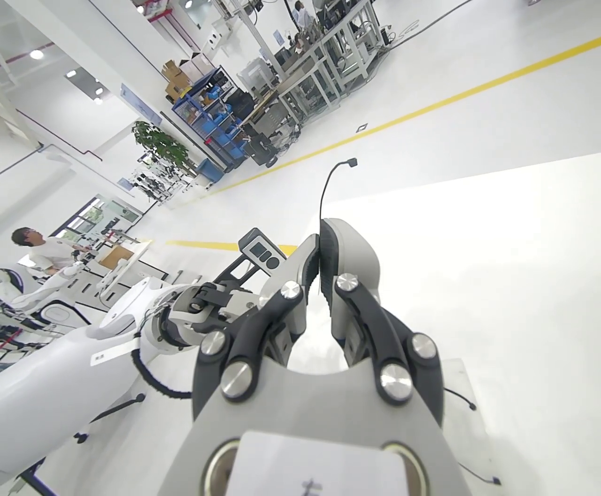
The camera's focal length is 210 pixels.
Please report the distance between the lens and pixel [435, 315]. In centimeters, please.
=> 26.4 centimeters
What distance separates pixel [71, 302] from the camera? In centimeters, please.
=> 231.5 centimeters
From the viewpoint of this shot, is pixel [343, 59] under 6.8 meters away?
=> yes
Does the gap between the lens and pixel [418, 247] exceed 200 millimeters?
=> yes
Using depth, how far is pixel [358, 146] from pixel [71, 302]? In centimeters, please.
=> 360.3 centimeters
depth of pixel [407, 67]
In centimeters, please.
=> 273.3 centimeters
